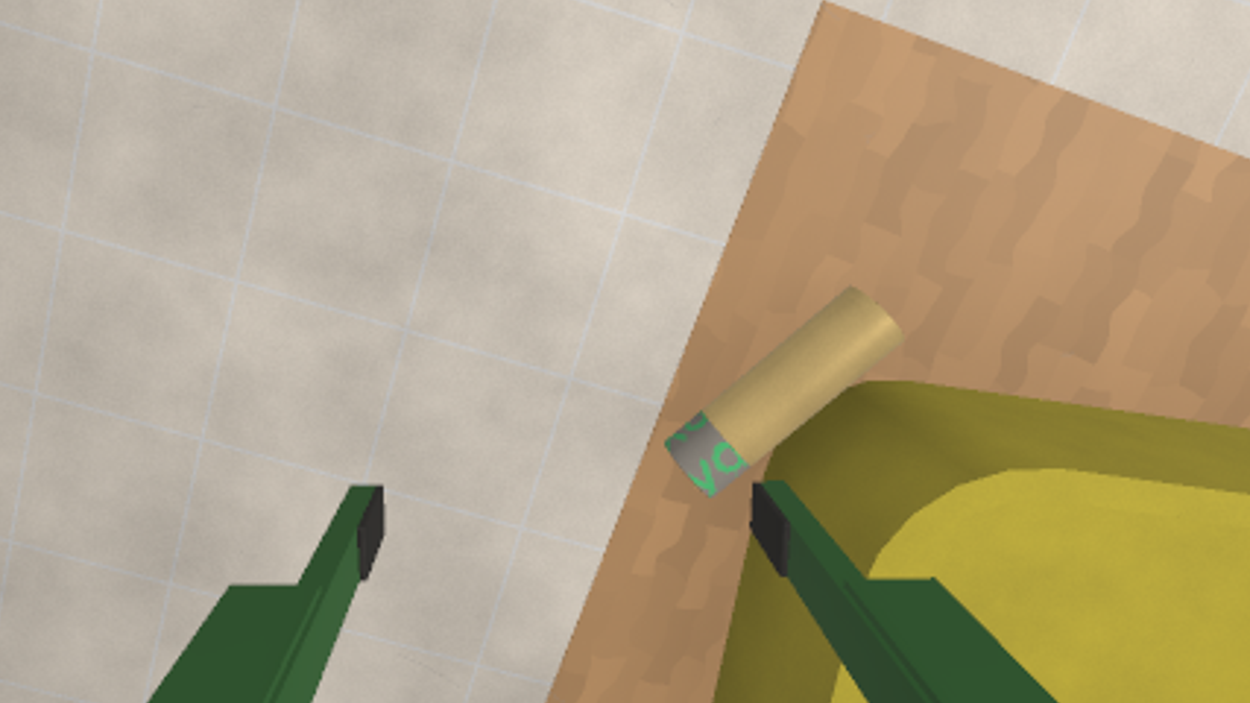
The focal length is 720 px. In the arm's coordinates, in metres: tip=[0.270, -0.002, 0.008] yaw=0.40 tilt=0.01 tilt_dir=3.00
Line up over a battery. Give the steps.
Battery: pixel (783, 391)
Spot straight below the gripper: (559, 431)
Error right in the picture ≈ 0.061 m
Error up in the picture ≈ 0.019 m
Picture right, in the arm's axes = (cos(yaw), sin(yaw)) = (cos(0.40), sin(0.40)) = (0.921, 0.389)
Picture up, in the arm's axes = (-sin(yaw), cos(yaw)) = (-0.389, 0.921)
Move = error right × picture right + error up × picture up = 0.061 × (0.921, 0.389) + 0.019 × (-0.389, 0.921) = (0.049, 0.041) m
Goal = tip + move = (0.270, -0.002) + (0.049, 0.041) = (0.319, 0.039) m
Length of the move = √(0.049² + 0.041²) = 0.064 m
Lined up before the move (within 0.02 m)? 0.064 ≥ 0.02, so no
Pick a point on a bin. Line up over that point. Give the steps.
Bin: pixel (1055, 596)
Spot straight below the gripper: (559, 431)
Error right in the picture ≈ 0.159 m
Error up in the picture ≈ -0.056 m
Picture right, in the arm's axes = (cos(yaw), sin(yaw)) = (cos(0.40), sin(0.40)) = (0.921, 0.389)
Picture up, in the arm's axes = (-sin(yaw), cos(yaw)) = (-0.389, 0.921)
Move = error right × picture right + error up × picture up = 0.159 × (0.921, 0.389) + (-0.056) × (-0.389, 0.921) = (0.168, 0.010) m
Goal = tip + move = (0.270, -0.002) + (0.168, 0.010) = (0.438, 0.008) m
Length of the move = √(0.168² + 0.010²) = 0.168 m
Lined up before the move (within 0.02 m)? 0.168 ≥ 0.02, so no
